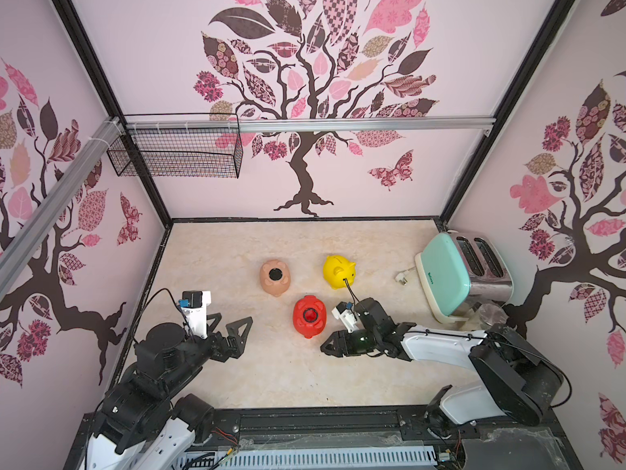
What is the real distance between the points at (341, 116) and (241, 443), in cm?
98.1
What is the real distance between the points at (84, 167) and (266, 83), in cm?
54.3
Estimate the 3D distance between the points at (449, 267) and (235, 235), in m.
0.78
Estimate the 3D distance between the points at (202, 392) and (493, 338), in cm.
71.9
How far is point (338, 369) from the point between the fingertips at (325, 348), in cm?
7.2
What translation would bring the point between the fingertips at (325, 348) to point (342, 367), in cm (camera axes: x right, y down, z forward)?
4.9, 5.6, 0.5
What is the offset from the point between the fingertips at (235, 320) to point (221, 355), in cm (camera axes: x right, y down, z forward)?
-0.6, 4.3, -9.9
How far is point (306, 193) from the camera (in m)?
1.20
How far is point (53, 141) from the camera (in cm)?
69.1
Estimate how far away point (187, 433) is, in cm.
61.6
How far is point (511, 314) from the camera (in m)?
0.93
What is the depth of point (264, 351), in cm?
88.9
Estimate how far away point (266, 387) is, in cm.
82.0
